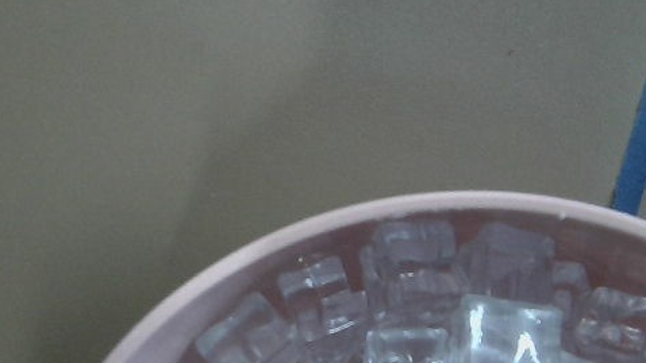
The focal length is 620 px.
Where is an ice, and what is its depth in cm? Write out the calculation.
Location: (506, 342)
Endpoints: (451, 340), (559, 344)
Size in the image = sqrt((559 - 451)^2 + (344 - 340)^2) = 108 px
Physical size ≈ 2.6 cm
Distance from the camera = focal length * physical size / size in the image = 620 * 2.6 / 108 = 14.9 cm
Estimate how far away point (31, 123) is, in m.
0.23
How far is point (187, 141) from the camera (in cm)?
22.6
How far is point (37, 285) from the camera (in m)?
0.23
